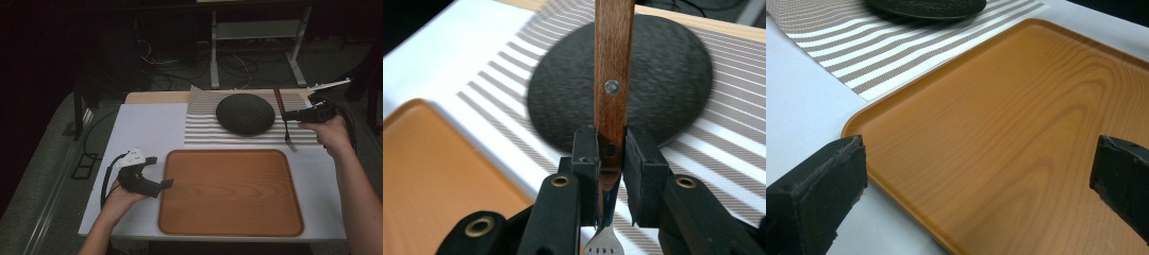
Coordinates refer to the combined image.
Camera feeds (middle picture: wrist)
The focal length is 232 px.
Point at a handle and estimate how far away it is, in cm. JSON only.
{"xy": [615, 64], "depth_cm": 8.4}
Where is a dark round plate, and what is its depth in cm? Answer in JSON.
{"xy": [665, 80], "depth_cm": 25.4}
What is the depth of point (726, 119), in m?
0.225
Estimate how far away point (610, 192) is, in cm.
9.4
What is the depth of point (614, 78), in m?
0.086
